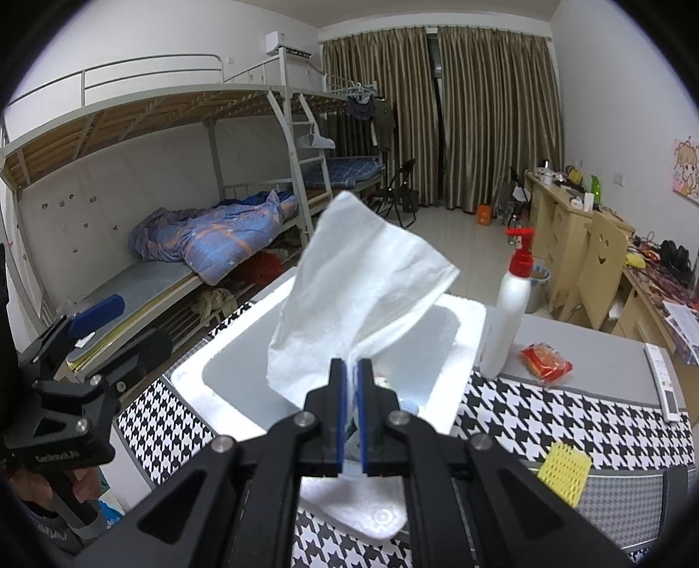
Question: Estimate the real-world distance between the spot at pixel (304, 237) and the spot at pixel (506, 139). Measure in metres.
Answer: 2.854 m

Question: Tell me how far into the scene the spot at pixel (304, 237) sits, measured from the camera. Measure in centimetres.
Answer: 215.2 cm

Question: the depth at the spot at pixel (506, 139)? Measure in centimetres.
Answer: 254.9 cm

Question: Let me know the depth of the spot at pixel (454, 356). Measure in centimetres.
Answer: 15.3 cm

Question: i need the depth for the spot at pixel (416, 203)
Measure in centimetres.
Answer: 320.6 cm

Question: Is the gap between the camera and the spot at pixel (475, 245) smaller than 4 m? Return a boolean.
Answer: true

